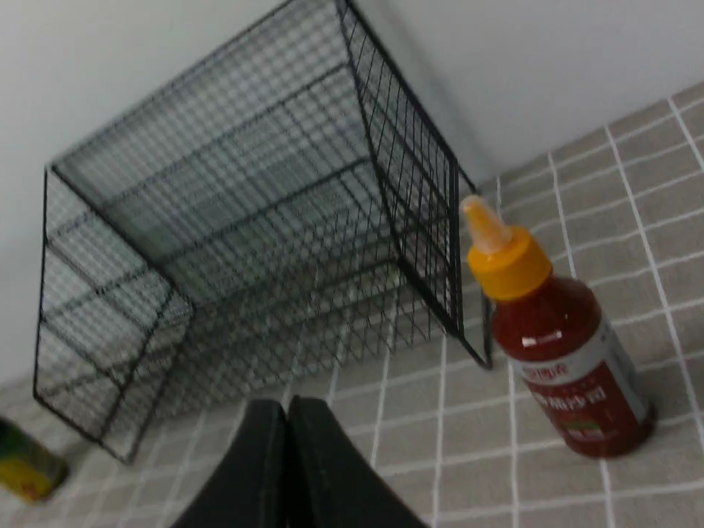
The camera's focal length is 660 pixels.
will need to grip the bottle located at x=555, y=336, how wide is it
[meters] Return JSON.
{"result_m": 0.048}
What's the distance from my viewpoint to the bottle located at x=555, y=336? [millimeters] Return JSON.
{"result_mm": 311}
